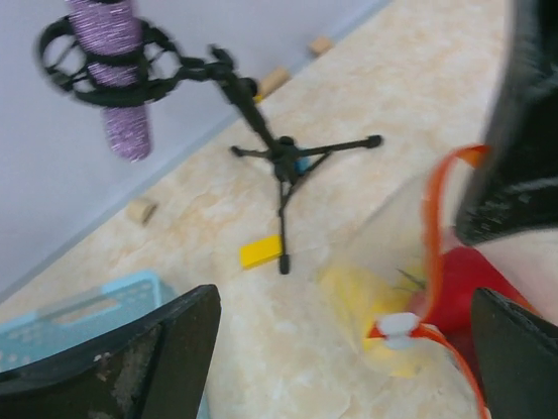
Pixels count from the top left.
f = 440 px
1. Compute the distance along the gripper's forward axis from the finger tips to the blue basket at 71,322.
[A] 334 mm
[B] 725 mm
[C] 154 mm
[C]
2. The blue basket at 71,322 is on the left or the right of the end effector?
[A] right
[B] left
[B]
